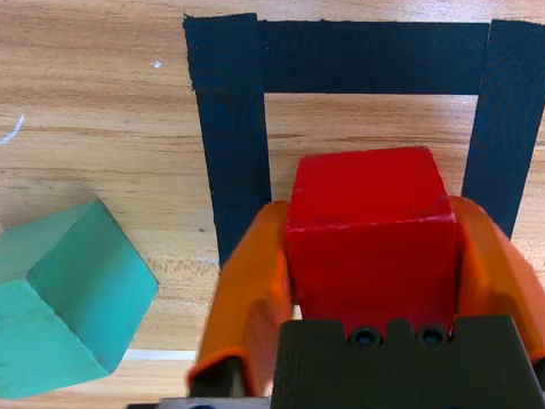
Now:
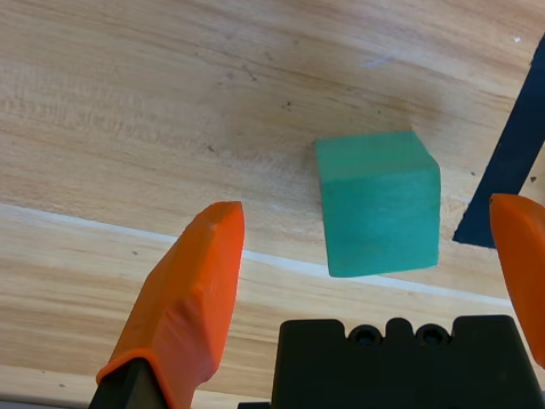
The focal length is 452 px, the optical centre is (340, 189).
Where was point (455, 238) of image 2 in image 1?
hidden
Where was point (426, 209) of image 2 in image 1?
[45, 322]
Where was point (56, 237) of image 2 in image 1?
out of view
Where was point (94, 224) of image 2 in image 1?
out of view
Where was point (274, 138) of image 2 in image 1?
out of view
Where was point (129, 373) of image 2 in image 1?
on the gripper
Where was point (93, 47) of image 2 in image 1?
out of view
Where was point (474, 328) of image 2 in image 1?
on the gripper
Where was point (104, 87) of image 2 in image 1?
out of view
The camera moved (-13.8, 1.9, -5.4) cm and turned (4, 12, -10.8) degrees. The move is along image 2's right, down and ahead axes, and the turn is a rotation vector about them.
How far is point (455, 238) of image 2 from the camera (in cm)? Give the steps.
Same point in image 1: hidden, so can't triangulate
Estimated depth: about 20.8 cm
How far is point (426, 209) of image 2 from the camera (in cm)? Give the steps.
Same point in image 1: (45, 322)
Lens distortion: small
Corrected for the turn = (45, 322) rotated by (-4, -12, 10.8) degrees = (-152, 306)
Disparity in x = -152 - 426 = -578 px
Pixels from centre = -152 - 340 = -492 px
Depth = (focal length * move right - pixels from centre * move ahead) / disparity = (452 * (-13.8) - (-492) * (-5.4)) / (-578) = (-6237.6 - 2656.8) / (-578) = -8894.4 / (-578) = 15.4 cm
